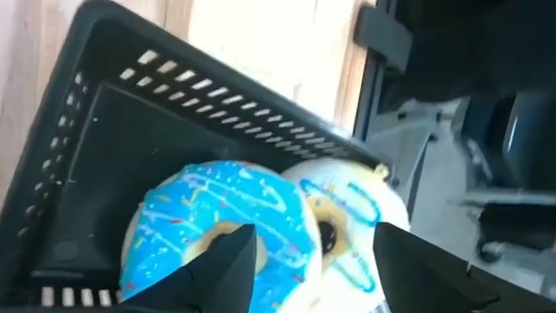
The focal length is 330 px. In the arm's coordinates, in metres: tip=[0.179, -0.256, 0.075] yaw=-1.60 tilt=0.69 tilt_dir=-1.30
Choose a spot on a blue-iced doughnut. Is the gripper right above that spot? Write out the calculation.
Blue-iced doughnut: at (219, 227)
Where the gripper would land: (256, 212)
Offset right in the picture ≈ -0.014 m
Offset up in the picture ≈ -0.005 m
Picture right, in the arm's axes = (cos(yaw), sin(yaw)) = (cos(-1.60), sin(-1.60)) = (-0.029, -1.000)
Picture up, in the arm's axes = (-sin(yaw), cos(yaw)) = (1.000, -0.029)
Move = offset right · picture right + offset up · picture up = -0.014 · (-0.029, -1.000) + (-0.005) · (1.000, -0.029) = (-0.005, 0.014) m
New position = tip + move = (0.179, -0.256) + (-0.005, 0.014) = (0.174, -0.242) m
Distance to move = √((-0.005)² + 0.014²) = 0.015 m
Lined up (within 0.02 m)? 0.015 < 0.02, so yes
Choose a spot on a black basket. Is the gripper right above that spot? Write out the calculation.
Black basket: at (82, 174)
Where the gripper would land: (256, 212)
Offset right in the picture ≈ -0.056 m
Offset up in the picture ≈ 0.015 m
Picture right, in the arm's axes = (cos(yaw), sin(yaw)) = (cos(-1.60), sin(-1.60)) = (-0.029, -1.000)
Picture up, in the arm's axes = (-sin(yaw), cos(yaw)) = (1.000, -0.029)
Move = offset right · picture right + offset up · picture up = -0.056 · (-0.029, -1.000) + 0.015 · (1.000, -0.029) = (0.017, 0.056) m
New position = tip + move = (0.179, -0.256) + (0.017, 0.056) = (0.196, -0.200) m
Distance to move = √(0.017² + 0.056²) = 0.059 m
Lined up (within 0.02 m)? 0.059 ≥ 0.02, so no
